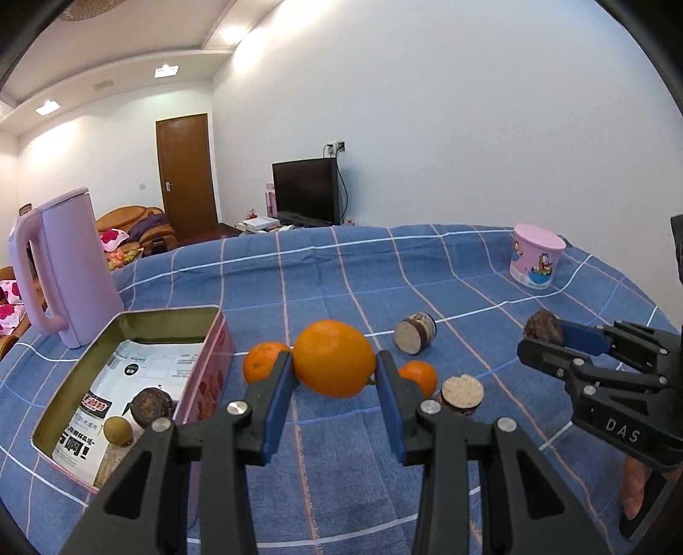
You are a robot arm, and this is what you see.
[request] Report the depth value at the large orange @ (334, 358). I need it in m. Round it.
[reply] roughly 0.11 metres
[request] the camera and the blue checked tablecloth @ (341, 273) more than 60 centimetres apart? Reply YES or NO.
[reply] NO
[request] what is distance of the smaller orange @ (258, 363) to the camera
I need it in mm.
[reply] roughly 190 millimetres
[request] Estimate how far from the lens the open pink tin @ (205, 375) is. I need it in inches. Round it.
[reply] roughly 7 inches
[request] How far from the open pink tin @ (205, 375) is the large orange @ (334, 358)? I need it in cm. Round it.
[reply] roughly 12 centimetres
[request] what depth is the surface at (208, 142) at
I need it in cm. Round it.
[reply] roughly 335 centimetres
